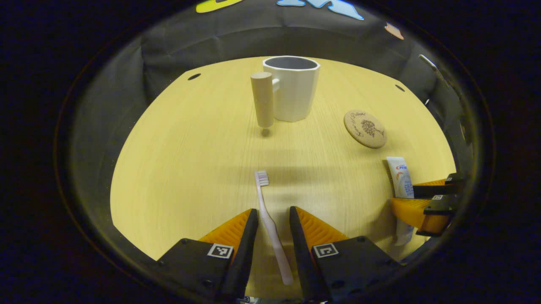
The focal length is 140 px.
I'd like the distance from the camera to the spot at pixel <367, 185>.
Options: 33.9 cm | 154.4 cm | 15.9 cm | 72.3 cm
15.9 cm
What's the z-distance of the spot at pixel <206, 120> from the camera?
Options: 24.2 cm | 15.9 cm
24.2 cm
Note to self: check how much farther the spot at pixel <343, 81> is from the camera than the spot at pixel <284, 82>.
Options: 25.9 cm | 15.5 cm | 9.2 cm | 5.5 cm
15.5 cm
Who's farther from the camera here, the spot at pixel <291, 124> or the spot at pixel <304, 242>?
Options: the spot at pixel <304, 242> | the spot at pixel <291, 124>
the spot at pixel <291, 124>
How far from the camera would you say the spot at pixel <351, 90> is?
Options: 41.2 cm | 18.9 cm | 27.9 cm
27.9 cm
